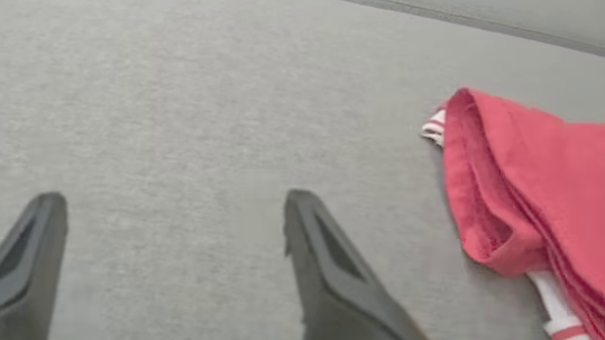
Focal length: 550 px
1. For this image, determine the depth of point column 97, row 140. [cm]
22.5 cm.
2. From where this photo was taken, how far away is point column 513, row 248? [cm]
23.5 cm.
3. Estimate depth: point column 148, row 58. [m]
0.288 m.
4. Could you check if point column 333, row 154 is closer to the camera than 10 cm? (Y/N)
N.
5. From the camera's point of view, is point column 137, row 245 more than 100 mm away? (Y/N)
Y.
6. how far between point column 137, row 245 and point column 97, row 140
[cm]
5.9 cm.
